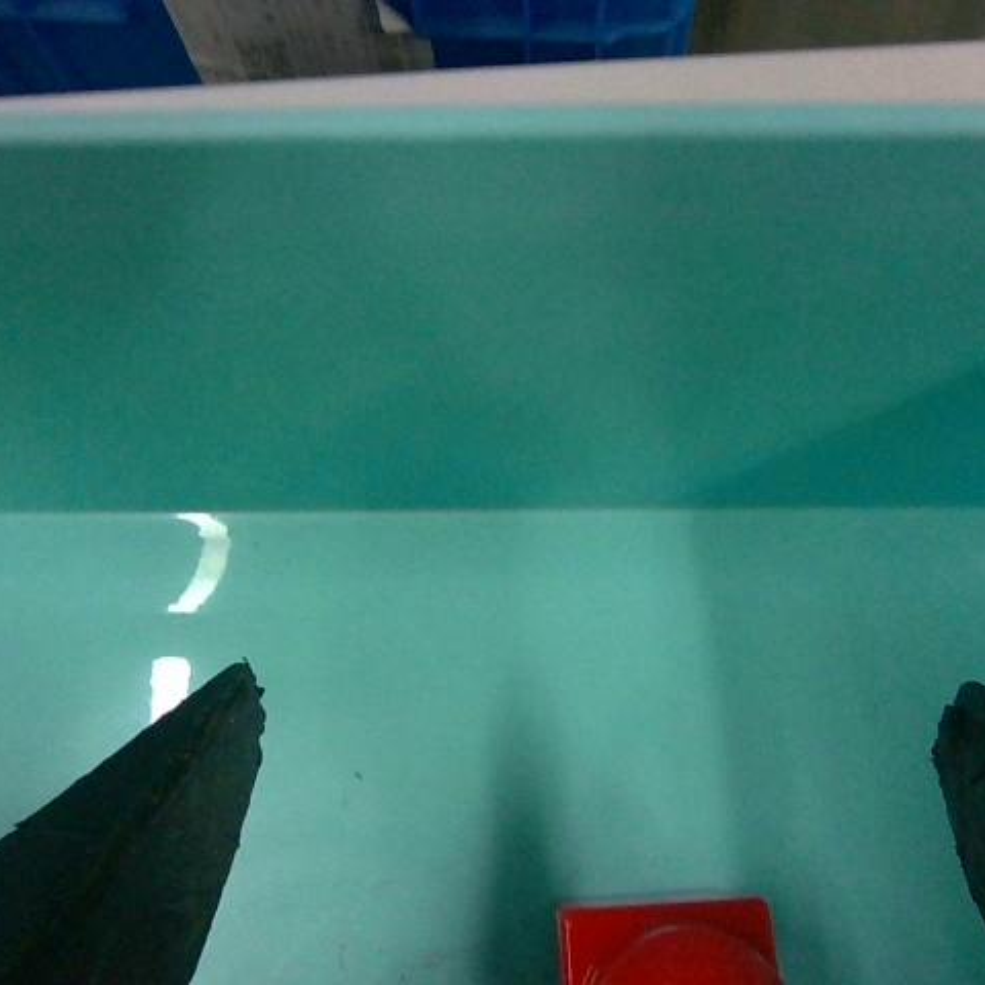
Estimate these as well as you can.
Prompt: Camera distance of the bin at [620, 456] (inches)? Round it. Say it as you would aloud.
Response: six inches

